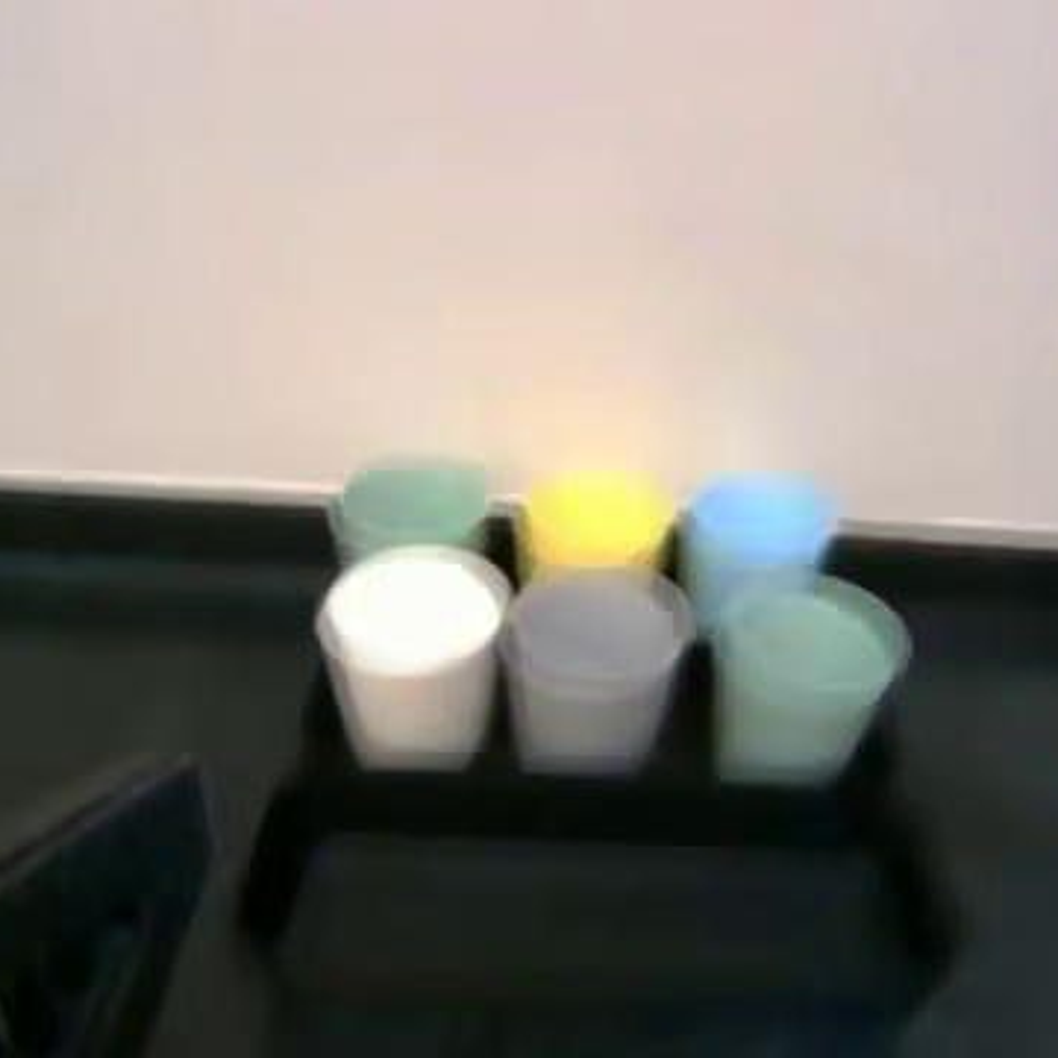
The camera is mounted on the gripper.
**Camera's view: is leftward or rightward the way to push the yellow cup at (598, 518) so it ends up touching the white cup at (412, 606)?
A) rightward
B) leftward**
B

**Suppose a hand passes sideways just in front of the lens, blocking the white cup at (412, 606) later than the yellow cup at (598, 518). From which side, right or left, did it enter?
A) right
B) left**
A

